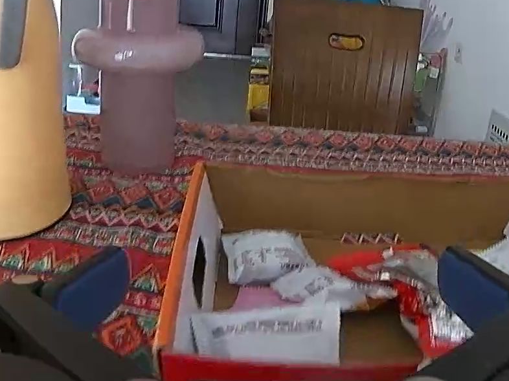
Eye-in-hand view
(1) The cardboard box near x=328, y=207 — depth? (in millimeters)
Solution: approx. 430mm
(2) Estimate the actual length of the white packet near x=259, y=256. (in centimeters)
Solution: approx. 6.4cm
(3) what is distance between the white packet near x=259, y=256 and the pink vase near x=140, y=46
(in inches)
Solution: approx. 9.9in
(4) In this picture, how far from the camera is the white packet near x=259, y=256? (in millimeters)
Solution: approx. 360mm
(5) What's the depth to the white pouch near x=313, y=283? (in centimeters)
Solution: approx. 32.5cm
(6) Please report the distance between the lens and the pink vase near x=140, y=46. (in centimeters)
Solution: approx. 47.7cm
